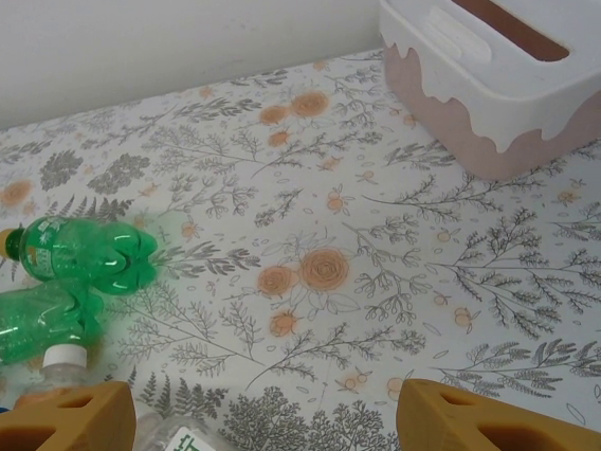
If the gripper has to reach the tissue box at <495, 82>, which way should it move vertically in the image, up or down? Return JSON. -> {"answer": "up"}
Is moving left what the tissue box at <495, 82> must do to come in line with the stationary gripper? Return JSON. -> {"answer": true}
